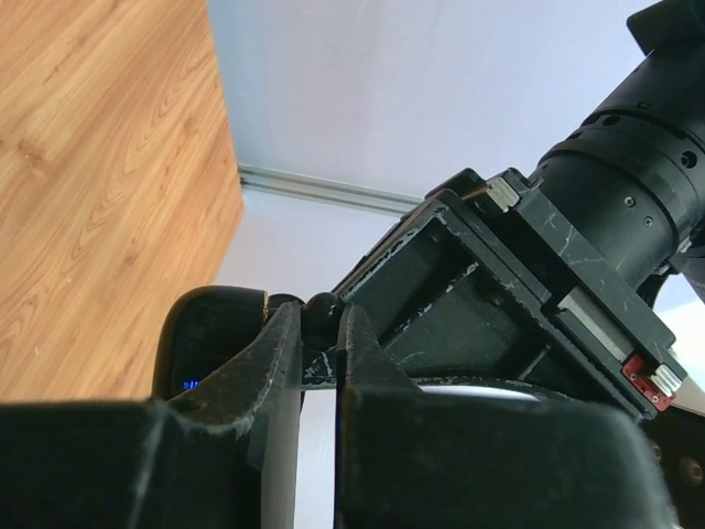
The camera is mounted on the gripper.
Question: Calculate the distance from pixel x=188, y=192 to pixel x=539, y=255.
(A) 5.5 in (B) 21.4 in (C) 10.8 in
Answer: (B)

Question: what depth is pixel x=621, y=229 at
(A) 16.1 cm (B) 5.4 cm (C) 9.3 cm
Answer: (A)

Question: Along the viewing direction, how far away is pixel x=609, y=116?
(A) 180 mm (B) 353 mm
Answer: (A)

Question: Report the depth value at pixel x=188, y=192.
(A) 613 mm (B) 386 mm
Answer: (A)

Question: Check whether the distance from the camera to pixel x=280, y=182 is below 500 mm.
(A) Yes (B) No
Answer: (B)

